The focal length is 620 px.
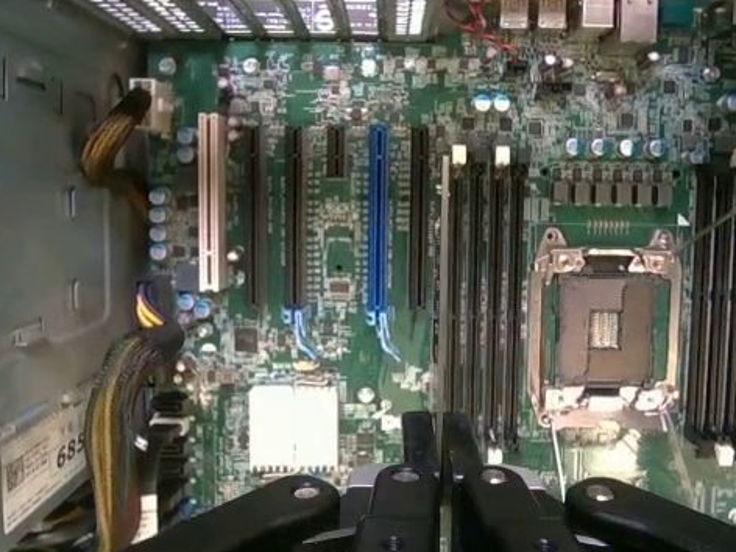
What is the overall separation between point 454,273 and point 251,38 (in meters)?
0.153

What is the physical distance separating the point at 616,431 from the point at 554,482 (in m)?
0.042

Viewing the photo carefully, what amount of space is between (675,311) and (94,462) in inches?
10.78

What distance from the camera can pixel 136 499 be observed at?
25.7 cm

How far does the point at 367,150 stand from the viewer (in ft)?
0.995

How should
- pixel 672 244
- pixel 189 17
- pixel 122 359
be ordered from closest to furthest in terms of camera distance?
pixel 122 359
pixel 189 17
pixel 672 244

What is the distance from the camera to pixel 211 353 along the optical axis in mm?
319

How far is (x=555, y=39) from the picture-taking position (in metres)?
0.292

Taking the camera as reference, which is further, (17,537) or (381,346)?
(381,346)

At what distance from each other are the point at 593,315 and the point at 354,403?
12.9 cm

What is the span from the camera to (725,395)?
12.20 inches

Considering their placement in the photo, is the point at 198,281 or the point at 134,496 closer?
the point at 134,496

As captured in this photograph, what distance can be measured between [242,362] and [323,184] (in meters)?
0.100

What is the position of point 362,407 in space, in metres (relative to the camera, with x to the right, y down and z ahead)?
(-0.003, 0.067, 0.319)

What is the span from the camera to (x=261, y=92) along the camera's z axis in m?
0.302

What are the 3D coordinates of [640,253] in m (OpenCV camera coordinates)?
(0.136, -0.011, 0.301)

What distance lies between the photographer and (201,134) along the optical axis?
0.954 ft

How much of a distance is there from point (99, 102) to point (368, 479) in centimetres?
22.7

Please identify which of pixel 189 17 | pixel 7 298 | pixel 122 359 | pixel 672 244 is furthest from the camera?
pixel 672 244

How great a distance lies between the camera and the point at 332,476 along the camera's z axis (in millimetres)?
322

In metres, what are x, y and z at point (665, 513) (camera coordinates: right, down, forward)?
(0.046, 0.037, 0.095)

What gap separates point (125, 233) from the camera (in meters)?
0.299

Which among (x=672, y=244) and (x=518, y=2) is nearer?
(x=518, y=2)
